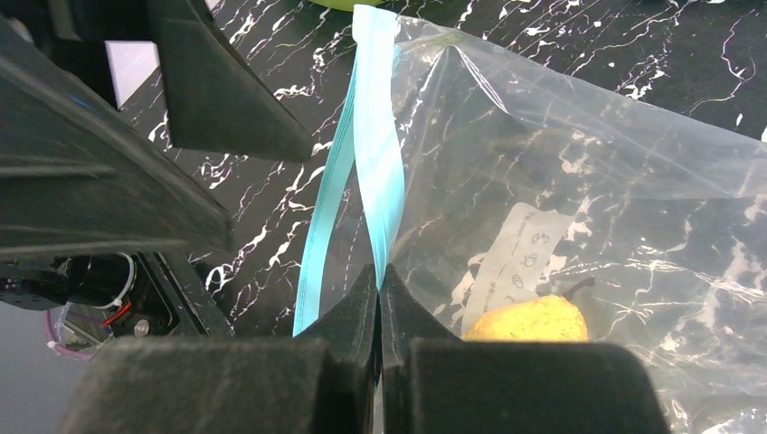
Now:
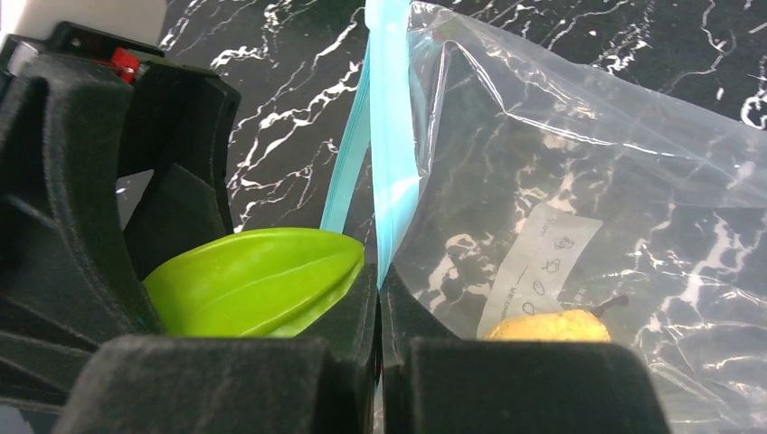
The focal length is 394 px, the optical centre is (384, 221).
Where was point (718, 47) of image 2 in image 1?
[738, 74]
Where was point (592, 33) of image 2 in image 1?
[611, 64]
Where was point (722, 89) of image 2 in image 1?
[741, 114]
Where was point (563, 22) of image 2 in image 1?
[582, 55]
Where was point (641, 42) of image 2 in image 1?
[659, 72]
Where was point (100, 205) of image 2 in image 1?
moved
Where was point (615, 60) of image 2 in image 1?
[633, 89]
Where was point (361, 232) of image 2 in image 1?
hidden
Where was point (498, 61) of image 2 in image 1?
[520, 94]
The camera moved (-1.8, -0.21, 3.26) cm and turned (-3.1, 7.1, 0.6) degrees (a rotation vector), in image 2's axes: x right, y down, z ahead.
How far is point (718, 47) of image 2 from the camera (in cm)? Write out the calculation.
Same point in image 1: (738, 74)
Lens distortion: small
Without the rotation = (738, 74) rotated by (3.1, -7.1, -0.6) degrees = (663, 61)
Parallax in x = 663 - 718 = -55 px
Pixels from centre = 663 - 384 = 279 px
Depth = (focal length × move right - pixels from centre × move ahead) / parallax = (394 × (-1.8) - 279 × 3.26) / (-55) = (-709.2 - 909.54) / (-55) = -1618.74 / (-55) = 29.4 cm
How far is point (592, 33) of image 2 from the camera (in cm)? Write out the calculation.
Same point in image 1: (611, 64)
Lens distortion: small
Without the rotation = (611, 64) rotated by (3.1, -7.1, -0.6) degrees = (553, 47)
Parallax in x = 553 - 592 = -39 px
Pixels from centre = 553 - 384 = 169 px
Depth = (focal length × move right - pixels from centre × move ahead) / parallax = (394 × (-1.8) - 169 × 3.26) / (-39) = (-709.2 - 550.94) / (-39) = -1260.14 / (-39) = 32.3 cm
